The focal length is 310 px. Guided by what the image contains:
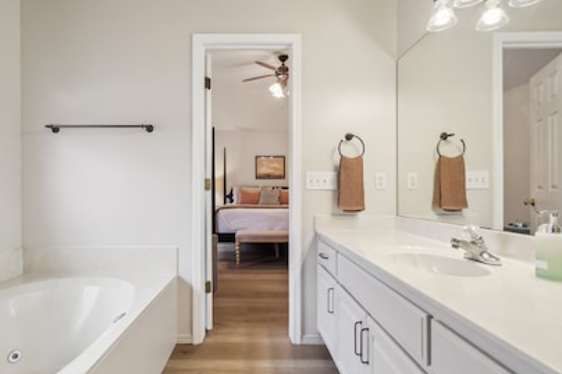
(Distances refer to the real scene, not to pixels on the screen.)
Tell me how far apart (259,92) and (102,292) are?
13.5 ft

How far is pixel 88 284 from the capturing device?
5.55 feet

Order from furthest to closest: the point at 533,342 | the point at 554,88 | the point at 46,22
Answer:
the point at 46,22
the point at 554,88
the point at 533,342

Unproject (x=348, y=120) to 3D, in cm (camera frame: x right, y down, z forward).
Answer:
(42, -43, 210)

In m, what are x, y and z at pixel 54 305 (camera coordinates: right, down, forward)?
(-1.29, 0.67, 1.61)

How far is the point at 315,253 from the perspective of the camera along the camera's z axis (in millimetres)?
2070

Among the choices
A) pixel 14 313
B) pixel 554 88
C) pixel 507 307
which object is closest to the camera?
pixel 507 307

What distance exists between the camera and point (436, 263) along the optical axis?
54.3 inches

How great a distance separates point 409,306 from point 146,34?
2.11m

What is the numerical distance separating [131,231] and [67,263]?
0.46 meters

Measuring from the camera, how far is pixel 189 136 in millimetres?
1987

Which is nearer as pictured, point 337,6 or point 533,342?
point 533,342

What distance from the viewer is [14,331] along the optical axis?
4.74 feet

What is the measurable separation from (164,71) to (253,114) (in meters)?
4.03

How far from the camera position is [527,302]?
820 millimetres

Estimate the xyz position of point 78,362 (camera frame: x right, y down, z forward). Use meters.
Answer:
(-0.68, 0.58, 0.94)

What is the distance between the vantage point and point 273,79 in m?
4.61

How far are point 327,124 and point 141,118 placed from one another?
123cm

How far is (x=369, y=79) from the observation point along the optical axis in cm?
211

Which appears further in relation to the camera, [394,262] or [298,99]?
[298,99]

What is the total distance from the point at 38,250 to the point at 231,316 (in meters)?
1.44

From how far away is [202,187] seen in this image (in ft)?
6.62

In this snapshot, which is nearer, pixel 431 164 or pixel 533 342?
pixel 533 342
